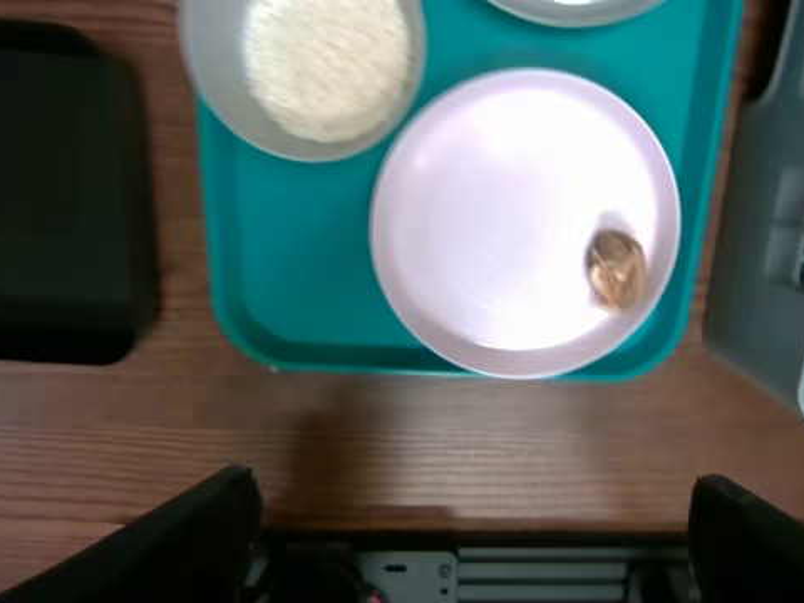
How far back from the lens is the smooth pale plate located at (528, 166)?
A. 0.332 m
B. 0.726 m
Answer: A
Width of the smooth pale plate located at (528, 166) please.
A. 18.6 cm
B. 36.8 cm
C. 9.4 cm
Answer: A
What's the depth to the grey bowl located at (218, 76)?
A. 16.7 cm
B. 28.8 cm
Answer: B
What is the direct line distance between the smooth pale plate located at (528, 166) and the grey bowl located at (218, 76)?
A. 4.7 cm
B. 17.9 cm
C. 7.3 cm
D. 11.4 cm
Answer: B
